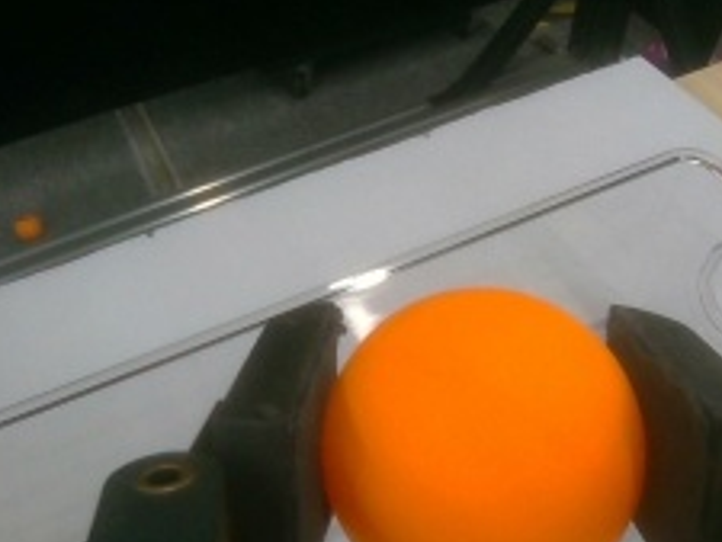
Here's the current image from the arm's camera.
Could you check which is nearer to the camera, the spot at pixel <405, 72> or the spot at pixel <20, 190>?

the spot at pixel <20, 190>

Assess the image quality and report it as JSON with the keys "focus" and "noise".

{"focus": "soft, slightly blurry", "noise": "grainy"}

What's the camera's distance to the spot at pixel <174, 498>? Measure in inches.

2.5 in

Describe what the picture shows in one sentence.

A bright orange ball sits between the two dark jaws of a gripper above a white surface with a clear, shiny-edged object on it, while a small orange object lies on the grey floor in the background.

In this picture, how far from the camera is the orange ball @ <482, 444>? Measure in inches.

2.9 in

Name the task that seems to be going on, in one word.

Grasping

Using depth, how far is the orange ball @ <482, 444> from the spot at pixel <348, 271>? Measure in inches.

7.9 in

